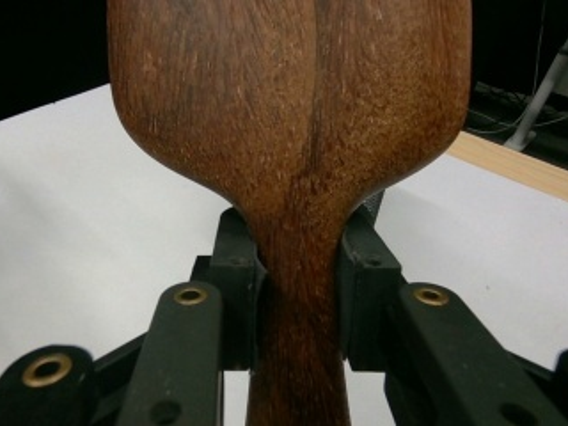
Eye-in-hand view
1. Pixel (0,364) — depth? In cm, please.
22.8 centimetres
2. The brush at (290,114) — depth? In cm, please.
8.0 centimetres
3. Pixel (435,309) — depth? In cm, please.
6.7 centimetres
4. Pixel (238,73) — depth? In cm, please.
7.8 centimetres
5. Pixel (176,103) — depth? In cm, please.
7.9 centimetres
